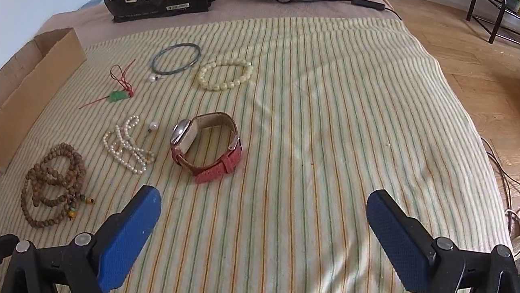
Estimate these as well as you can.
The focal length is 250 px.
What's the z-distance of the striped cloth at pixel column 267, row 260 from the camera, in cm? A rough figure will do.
15 centimetres or so.
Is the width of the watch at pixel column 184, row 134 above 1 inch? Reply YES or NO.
YES
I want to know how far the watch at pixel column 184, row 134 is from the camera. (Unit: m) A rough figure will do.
About 0.20 metres from the camera.
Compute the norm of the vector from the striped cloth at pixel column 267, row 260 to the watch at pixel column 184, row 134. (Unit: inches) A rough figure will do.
They're about 5 inches apart.
